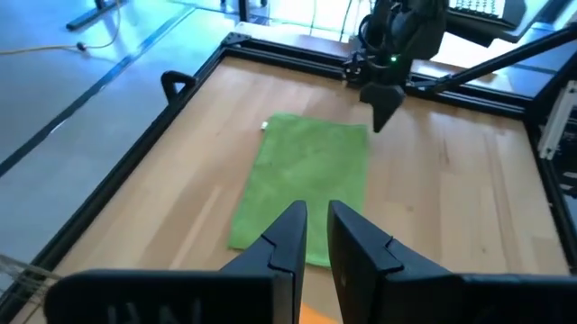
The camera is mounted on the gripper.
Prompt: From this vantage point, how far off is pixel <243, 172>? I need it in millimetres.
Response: 512 millimetres

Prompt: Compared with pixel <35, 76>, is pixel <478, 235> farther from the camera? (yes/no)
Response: no

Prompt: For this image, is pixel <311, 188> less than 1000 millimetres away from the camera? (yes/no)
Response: yes

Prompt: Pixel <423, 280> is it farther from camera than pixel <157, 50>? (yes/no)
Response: no

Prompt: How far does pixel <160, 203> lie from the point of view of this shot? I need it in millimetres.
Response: 465 millimetres

